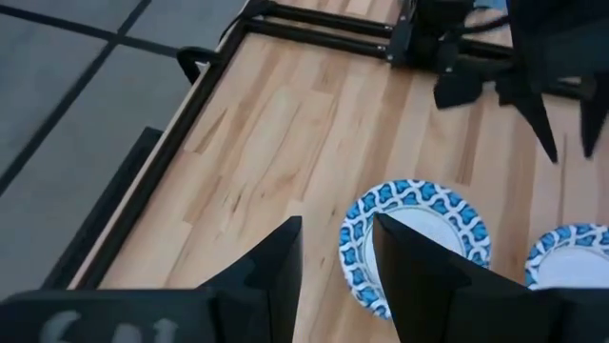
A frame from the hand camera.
[INFO] forward fingertip travel left to the blue-and-white patterned shallow bowl at (417, 199) (cm): 30.0
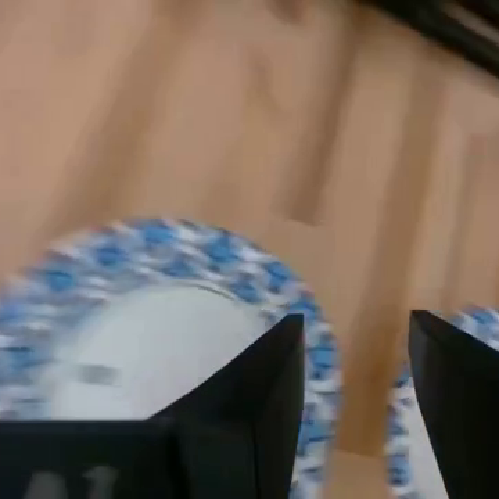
[INFO] forward fingertip travel left to the blue-and-white patterned shallow bowl at (132, 255) (cm): 13.0
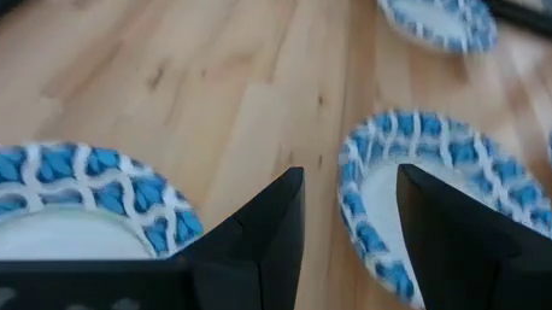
[INFO] forward fingertip travel left to the blue-and-white patterned shallow bowl at (421, 139) (cm): 23.3
